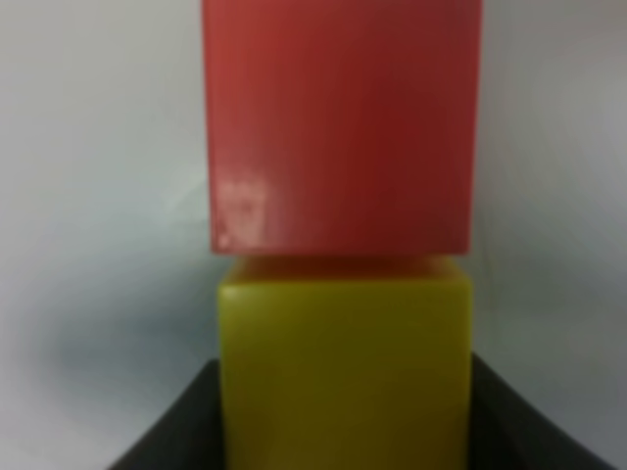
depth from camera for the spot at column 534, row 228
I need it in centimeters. 12.6
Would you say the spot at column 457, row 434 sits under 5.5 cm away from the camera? no
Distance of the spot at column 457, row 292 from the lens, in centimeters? 10.0
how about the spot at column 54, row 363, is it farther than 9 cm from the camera yes
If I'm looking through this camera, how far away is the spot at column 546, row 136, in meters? 0.123
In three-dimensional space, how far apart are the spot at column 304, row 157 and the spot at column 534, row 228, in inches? 2.3
